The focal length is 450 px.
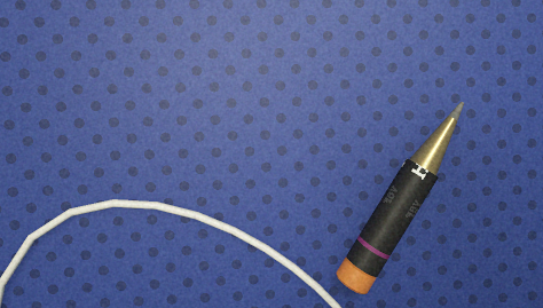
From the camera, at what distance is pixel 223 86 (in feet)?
0.706

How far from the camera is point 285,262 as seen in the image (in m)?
0.217

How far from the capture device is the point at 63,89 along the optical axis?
0.722 feet

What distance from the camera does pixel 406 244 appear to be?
217 millimetres

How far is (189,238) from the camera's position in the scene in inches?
8.78

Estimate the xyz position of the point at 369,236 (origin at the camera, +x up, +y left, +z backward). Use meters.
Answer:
(-0.037, -0.045, -0.202)

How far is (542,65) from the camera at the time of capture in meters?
0.204

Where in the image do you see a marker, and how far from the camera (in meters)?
(396, 210), 0.198 meters

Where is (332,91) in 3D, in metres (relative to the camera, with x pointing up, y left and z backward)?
(0.030, -0.030, -0.212)

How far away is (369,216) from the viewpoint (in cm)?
21.6

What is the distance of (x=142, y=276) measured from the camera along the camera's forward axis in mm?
226
